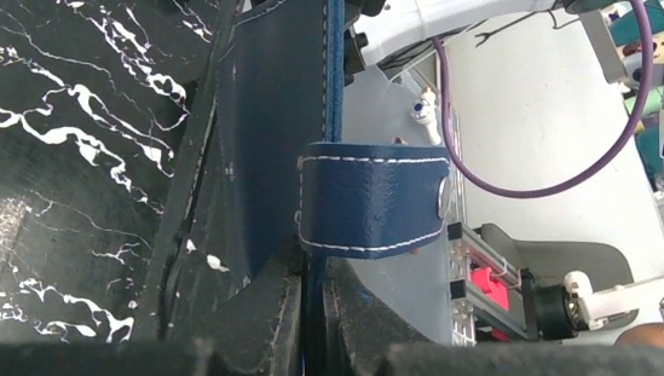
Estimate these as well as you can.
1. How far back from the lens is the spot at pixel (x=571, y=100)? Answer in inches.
109.0 inches
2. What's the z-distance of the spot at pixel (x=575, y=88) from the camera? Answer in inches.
110.1 inches
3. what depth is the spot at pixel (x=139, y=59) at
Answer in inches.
19.1 inches
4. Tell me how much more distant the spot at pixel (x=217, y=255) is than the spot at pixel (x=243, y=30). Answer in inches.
13.6 inches
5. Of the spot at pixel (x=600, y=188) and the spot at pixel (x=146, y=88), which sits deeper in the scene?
the spot at pixel (x=600, y=188)
